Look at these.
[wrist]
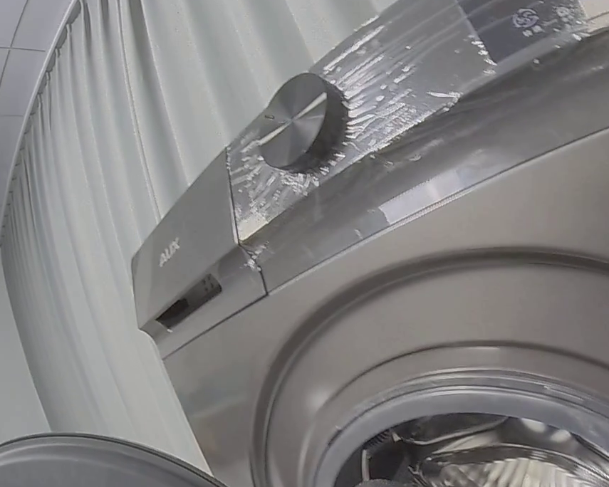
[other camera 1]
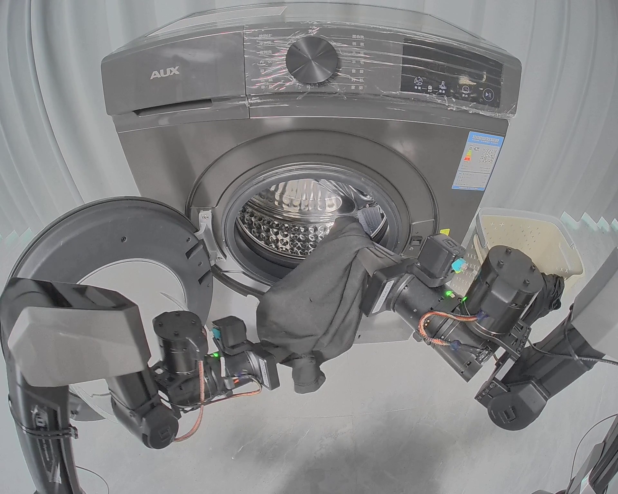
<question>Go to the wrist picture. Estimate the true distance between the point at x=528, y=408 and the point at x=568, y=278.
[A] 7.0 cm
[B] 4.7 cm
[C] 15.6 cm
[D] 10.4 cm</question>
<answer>[A]</answer>
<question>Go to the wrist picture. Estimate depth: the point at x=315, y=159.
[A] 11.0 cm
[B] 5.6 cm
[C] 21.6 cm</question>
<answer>[C]</answer>
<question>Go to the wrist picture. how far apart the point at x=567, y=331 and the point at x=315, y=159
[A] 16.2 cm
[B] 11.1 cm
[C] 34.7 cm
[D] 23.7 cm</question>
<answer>[A]</answer>
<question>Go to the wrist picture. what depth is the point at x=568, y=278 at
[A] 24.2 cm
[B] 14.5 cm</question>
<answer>[B]</answer>
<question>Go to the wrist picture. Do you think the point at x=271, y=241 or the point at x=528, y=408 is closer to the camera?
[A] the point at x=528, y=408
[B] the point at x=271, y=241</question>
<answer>[A]</answer>
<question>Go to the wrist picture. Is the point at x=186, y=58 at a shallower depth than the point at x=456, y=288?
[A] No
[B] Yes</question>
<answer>[A]</answer>
